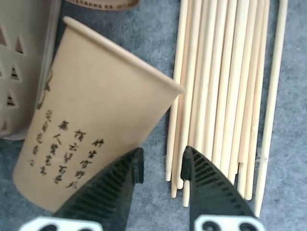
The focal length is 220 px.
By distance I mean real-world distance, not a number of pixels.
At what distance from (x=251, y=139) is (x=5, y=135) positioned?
0.164 metres

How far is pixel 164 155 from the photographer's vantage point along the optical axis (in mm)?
164

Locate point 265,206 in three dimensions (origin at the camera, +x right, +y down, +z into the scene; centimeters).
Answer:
(8.3, 7.1, 17.0)

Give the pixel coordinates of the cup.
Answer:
(96, 110)

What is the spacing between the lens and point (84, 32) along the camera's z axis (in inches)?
3.38

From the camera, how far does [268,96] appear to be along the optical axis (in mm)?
162

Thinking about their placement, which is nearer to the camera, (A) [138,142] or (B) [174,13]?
(A) [138,142]

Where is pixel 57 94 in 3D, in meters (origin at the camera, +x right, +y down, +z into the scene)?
(-0.045, -0.010, 0.096)

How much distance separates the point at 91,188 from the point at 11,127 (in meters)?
0.084

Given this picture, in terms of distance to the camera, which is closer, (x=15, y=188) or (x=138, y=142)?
(x=138, y=142)

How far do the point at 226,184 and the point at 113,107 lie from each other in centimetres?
6.2

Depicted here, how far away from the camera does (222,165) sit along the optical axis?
160 millimetres

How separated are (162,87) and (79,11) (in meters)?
0.106

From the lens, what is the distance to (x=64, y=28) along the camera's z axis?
0.520 ft

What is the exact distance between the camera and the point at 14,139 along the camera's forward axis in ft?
0.508

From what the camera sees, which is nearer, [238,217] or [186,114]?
[238,217]

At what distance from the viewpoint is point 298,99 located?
0.166m

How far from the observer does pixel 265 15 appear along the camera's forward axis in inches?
6.20
